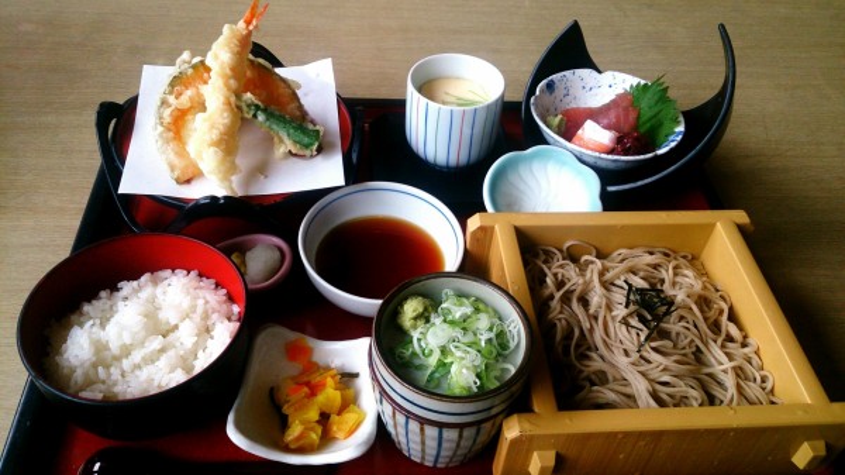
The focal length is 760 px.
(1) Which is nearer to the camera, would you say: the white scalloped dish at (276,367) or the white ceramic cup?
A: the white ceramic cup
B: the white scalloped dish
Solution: B: the white scalloped dish
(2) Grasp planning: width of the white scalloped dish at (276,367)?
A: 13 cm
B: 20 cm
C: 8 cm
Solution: C: 8 cm
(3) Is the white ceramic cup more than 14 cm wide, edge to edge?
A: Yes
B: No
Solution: B: No
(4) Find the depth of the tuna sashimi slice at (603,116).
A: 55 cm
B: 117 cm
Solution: A: 55 cm
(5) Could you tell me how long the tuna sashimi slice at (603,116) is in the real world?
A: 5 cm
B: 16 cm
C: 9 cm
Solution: A: 5 cm
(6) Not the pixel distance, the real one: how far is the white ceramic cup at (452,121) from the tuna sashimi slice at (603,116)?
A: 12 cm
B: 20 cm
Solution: A: 12 cm
